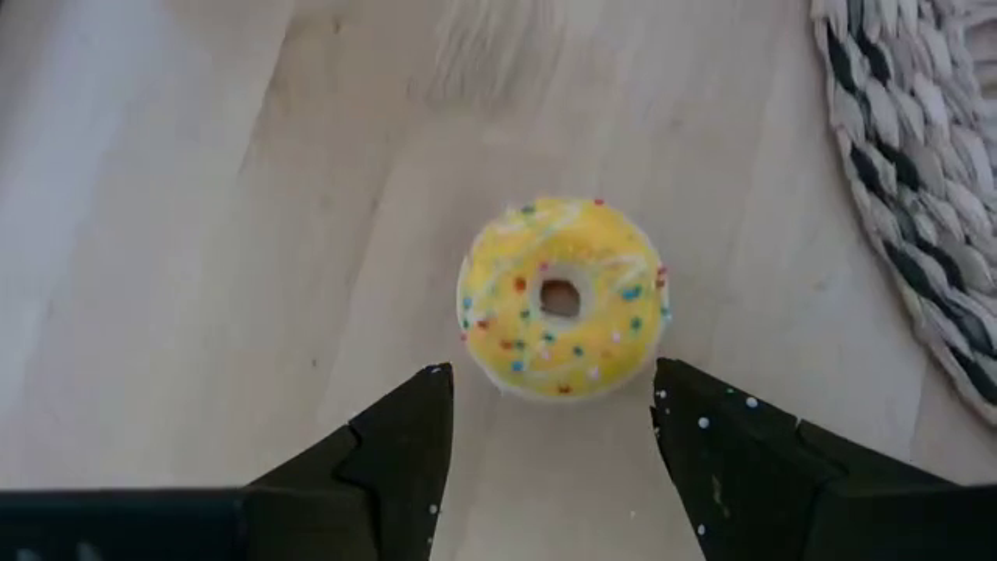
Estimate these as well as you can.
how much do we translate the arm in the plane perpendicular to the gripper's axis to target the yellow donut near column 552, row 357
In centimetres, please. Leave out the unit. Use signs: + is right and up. [0.0, 0.5]
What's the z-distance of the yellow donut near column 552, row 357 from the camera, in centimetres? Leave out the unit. 10.6
